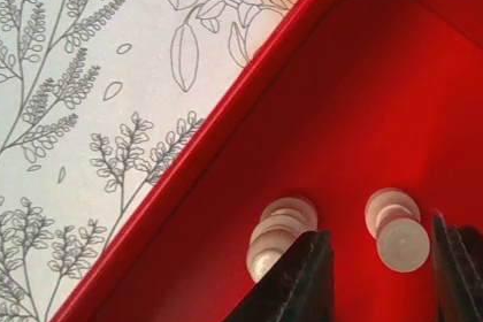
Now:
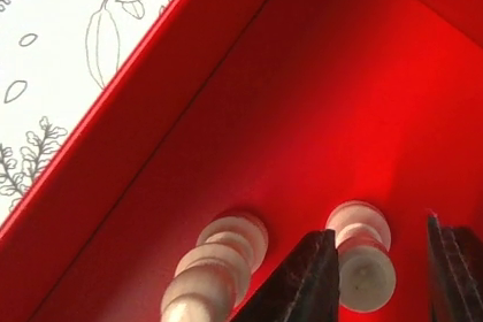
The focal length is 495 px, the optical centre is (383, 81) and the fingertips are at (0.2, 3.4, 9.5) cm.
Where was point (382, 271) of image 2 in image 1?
[418, 240]
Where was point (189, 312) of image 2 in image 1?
[271, 261]
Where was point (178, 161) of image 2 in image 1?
[246, 151]
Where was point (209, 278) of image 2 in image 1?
[284, 238]
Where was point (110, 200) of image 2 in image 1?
[192, 182]
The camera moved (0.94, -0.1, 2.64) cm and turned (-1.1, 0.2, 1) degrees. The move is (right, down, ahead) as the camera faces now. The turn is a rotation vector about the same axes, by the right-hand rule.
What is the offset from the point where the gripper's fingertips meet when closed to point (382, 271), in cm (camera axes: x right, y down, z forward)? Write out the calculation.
Match in image 1: (418, 240)
Lens distortion: small
Without the rotation = (418, 240) rotated by (1.1, -0.2, -1) degrees = (419, 229)
Shift in y = 229 − 271 = -42 px
Pixels from centre = 229 − 81 = 148 px
Depth = (focal length × move down − pixels from centre × move ahead) ÷ shift = (495 × (-0.1) − 148 × 2.64) ÷ (-42) = (-49.5 − 390.72) ÷ (-42) = -440.22 ÷ (-42) = 10.5 cm
Right of the camera = (x − centre x) × depth ÷ focal length = (382 − 383) × 10.5 ÷ 495 = 0.0 cm
Down from the camera = (y − centre y) × depth ÷ focal length = (271 − 81) × 10.5 ÷ 495 = 4.0 cm
Offset = (right, down, depth) − fingertips = (0.0, 4.0, 10.5) − (0.2, 3.4, 9.5) = (-0.2, 0.6, 1.0) cm
Would the fingertips close on that exact spot? maybe
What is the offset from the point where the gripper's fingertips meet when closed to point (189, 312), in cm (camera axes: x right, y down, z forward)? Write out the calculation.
Match in image 1: (271, 261)
Lens distortion: small
Without the rotation = (271, 261) rotated by (1.1, -0.2, -1) degrees = (273, 252)
Shift in x = 273 − 189 = 84 px
Pixels from centre = 273 − 383 = -110 px
Depth = (focal length × move right − pixels from centre × move ahead) ÷ shift = (495 × 0.94 − (-110) × 2.64) ÷ 84 = (465.3 − (-290.4)) ÷ 84 = 755.7 ÷ 84 = 9.0 cm
Right of the camera = (x − centre x) × depth ÷ focal length = (189 − 383) × 9.0 ÷ 495 = -3.5 cm
Down from the camera = (y − centre y) × depth ÷ focal length = (312 − 81) × 9.0 ÷ 495 = 4.2 cm
Offset = (right, down, depth) − fingertips = (-3.5, 4.2, 9.0) − (0.2, 3.4, 9.5) = (-3.7, 0.8, -0.5) cm
Would the fingertips close on that exact spot? maybe
